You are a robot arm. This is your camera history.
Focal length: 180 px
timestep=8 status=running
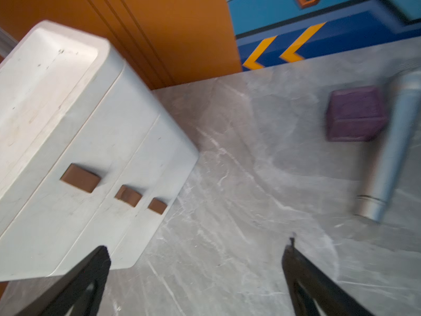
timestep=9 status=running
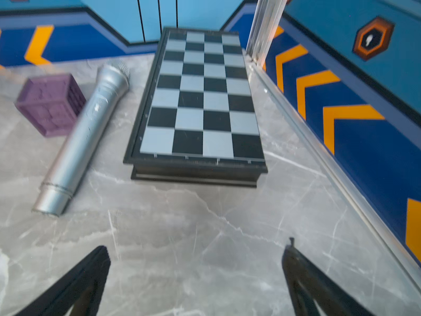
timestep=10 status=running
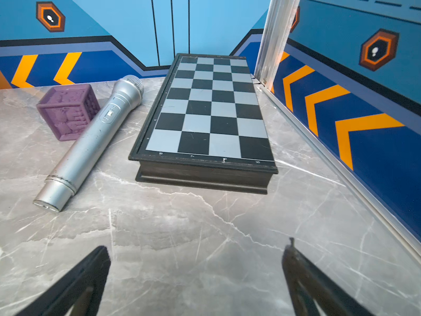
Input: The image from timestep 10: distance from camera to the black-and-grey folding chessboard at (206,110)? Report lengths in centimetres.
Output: 25.6
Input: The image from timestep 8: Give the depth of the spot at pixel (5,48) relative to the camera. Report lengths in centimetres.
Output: 44.8
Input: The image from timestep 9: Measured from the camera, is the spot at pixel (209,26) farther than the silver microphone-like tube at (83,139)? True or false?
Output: true
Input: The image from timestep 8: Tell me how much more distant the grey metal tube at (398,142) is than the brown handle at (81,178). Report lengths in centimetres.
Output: 6.9
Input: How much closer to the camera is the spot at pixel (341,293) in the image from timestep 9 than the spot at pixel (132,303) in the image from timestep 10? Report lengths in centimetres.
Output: 6.8
